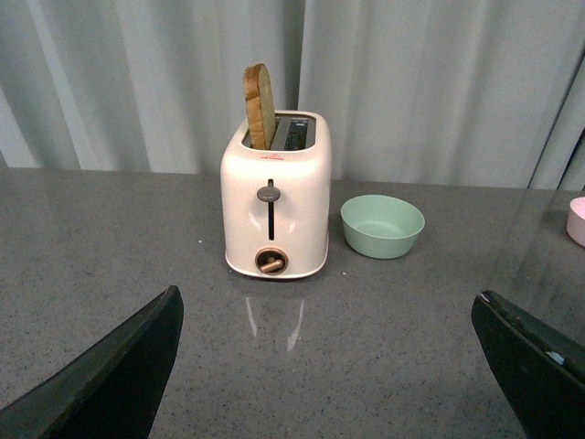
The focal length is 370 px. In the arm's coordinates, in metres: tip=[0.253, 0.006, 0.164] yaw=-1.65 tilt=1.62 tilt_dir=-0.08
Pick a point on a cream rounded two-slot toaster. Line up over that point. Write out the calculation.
Cream rounded two-slot toaster: pixel (275, 189)
Going straight down, the gripper lands: below the picture
Gap right in the picture: about -0.023 m
Gap up in the picture: about 0.268 m
Picture right, in the arm's axes = (cos(yaw), sin(yaw)) = (cos(-1.65), sin(-1.65)) = (-0.079, -0.997)
Picture up, in the arm's axes = (-sin(yaw), cos(yaw)) = (0.997, -0.079)
Move = gap right * picture right + gap up * picture up = -0.023 * (-0.079, -0.997) + 0.268 * (0.997, -0.079) = (0.269, 0.002) m
New position = tip + move = (0.253, 0.006) + (0.269, 0.002) = (0.522, 0.008) m
Distance to move = sqrt(0.269^2 + 0.002^2) = 0.269 m
Lined up before the move (within 0.02 m)? 0.269 >= 0.02, so no
